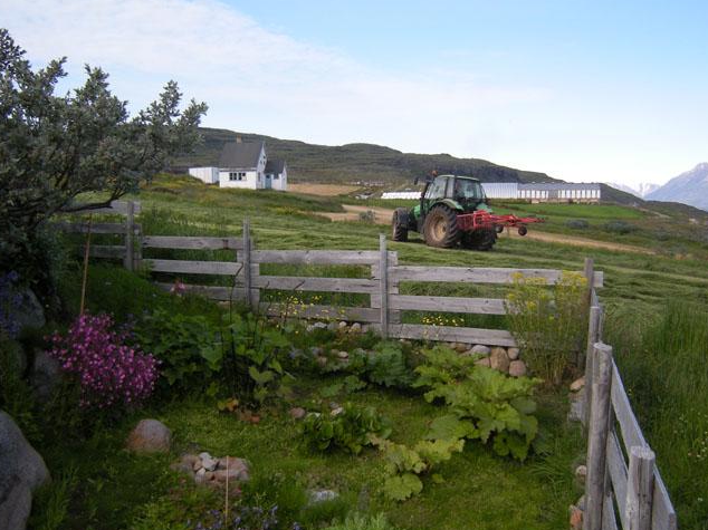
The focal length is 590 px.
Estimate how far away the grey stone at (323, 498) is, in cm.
405.9
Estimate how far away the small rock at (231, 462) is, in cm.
444.1
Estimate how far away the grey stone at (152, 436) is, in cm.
464.8
